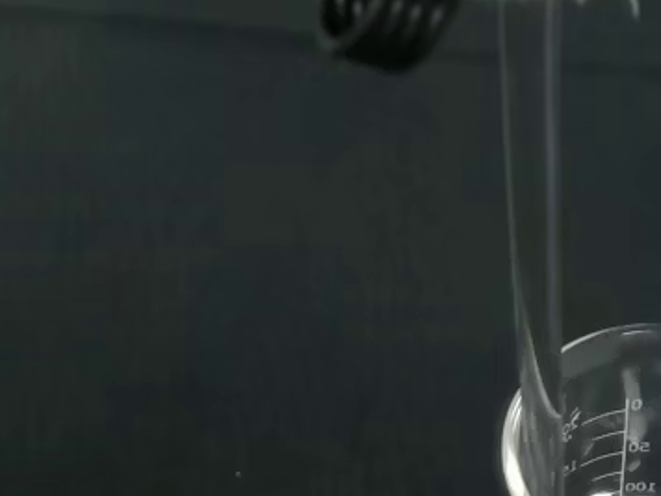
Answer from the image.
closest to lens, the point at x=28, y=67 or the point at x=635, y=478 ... The point at x=635, y=478.
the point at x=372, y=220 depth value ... 42.4 cm.
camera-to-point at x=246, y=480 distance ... 34.9 cm.
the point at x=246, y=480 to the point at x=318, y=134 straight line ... 16.7 cm.
